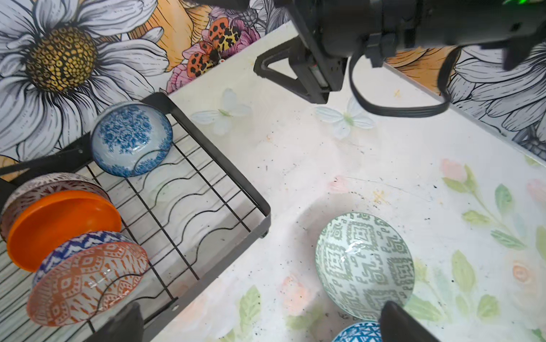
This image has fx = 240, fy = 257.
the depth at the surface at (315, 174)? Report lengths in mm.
419mm
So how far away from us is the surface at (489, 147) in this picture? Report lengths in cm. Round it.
45cm
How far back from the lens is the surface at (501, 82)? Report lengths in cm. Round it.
48cm
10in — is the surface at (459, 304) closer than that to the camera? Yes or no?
No
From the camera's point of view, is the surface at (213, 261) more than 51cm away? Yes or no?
No
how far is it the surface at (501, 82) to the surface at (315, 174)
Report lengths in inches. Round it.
16in
